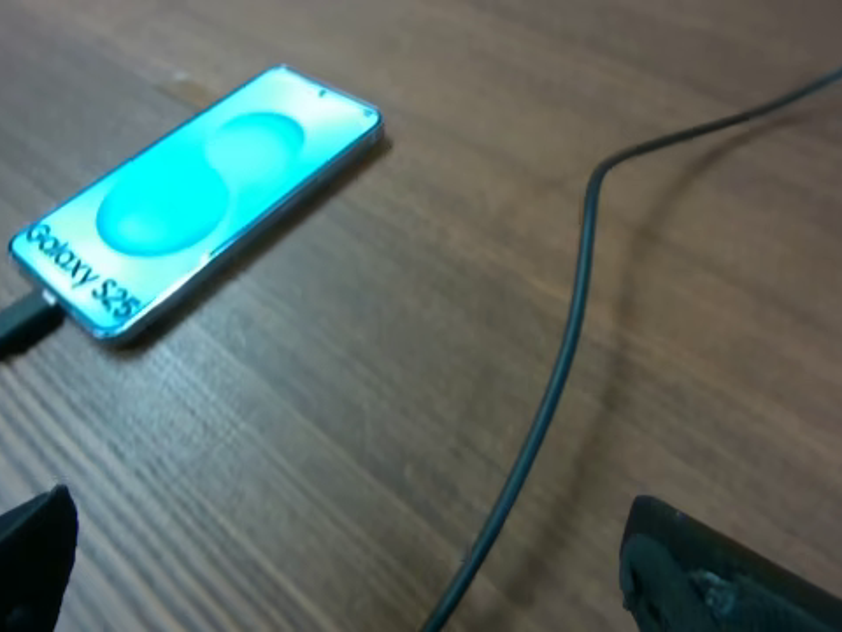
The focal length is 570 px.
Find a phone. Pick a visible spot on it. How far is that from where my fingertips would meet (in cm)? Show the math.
Where the fingertips would meet: at (349, 523), depth: about 9.5 cm
Phone: at (132, 243), depth: about 20.2 cm
Forward = object depth - fingertip depth = 20.2 - 9.5 = 10.7 cm
Right of the fingertips: about -7.7 cm
Down from the fingertips: about -6.0 cm
Straight-line distance = sqrt(forward^2 + right^2 + down^2) = sqrt(10.7^2 + (-7.7)^2 + (-6.0)^2) = 14.5 cm
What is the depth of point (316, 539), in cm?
15.1
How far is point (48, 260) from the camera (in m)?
0.199
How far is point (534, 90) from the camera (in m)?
0.262
